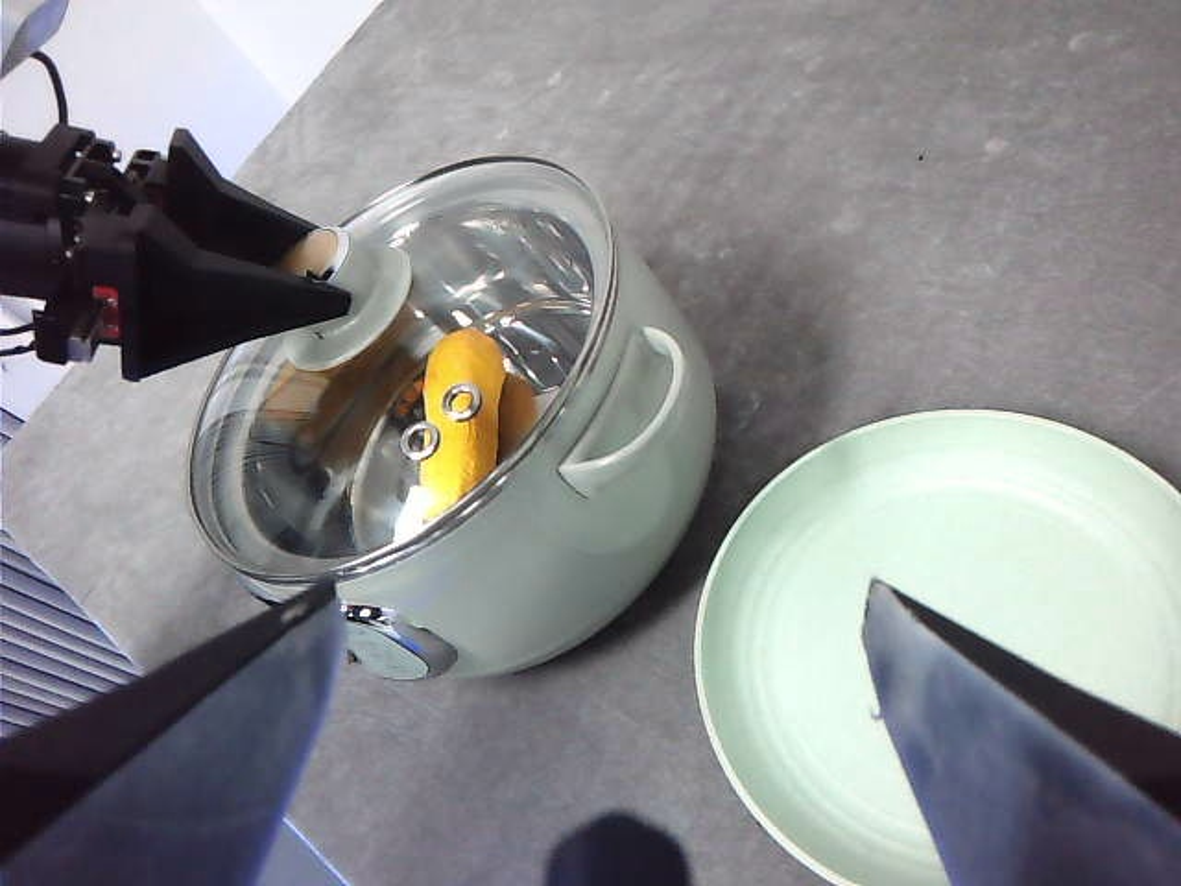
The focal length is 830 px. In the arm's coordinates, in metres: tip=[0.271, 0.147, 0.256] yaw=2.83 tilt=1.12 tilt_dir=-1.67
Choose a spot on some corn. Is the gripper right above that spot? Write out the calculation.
Corn: pixel (464, 421)
Spot straight below the gripper: below the picture
Error right in the picture ≈ -0.135 m
Error up in the picture ≈ 0.201 m
Picture right, in the arm's axes = (cos(yaw), sin(yaw)) = (cos(2.83), sin(2.83)) = (-0.952, 0.307)
Picture up, in the arm's axes = (-sin(yaw), cos(yaw)) = (-0.307, -0.952)
Move = error right × picture right + error up × picture up = -0.135 × (-0.952, 0.307) + 0.201 × (-0.307, -0.952) = (0.067, -0.233) m
Target = tip + move = (0.271, 0.147) + (0.067, -0.233) = (0.338, -0.086) m
Distance to move = √(0.067² + (-0.233)²) = 0.242 m
Lined up (within 0.02 m)? 0.242 ≥ 0.02, so no
